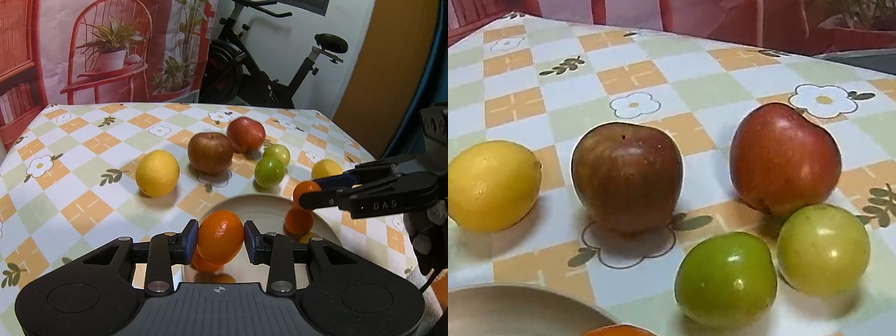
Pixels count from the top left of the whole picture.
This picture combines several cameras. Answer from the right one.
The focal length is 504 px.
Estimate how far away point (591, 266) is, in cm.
28.9
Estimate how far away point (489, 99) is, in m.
0.467
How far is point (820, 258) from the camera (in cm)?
21.9
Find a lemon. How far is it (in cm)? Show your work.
Pixel: (491, 185)
Endpoints: (491, 141), (491, 233)
Size in pixels = 233 − 141 = 92 px
True size ≈ 5.7 cm
Depth = focal length × true size / size in pixels = 504 × 5.7 / 92 = 31.2 cm
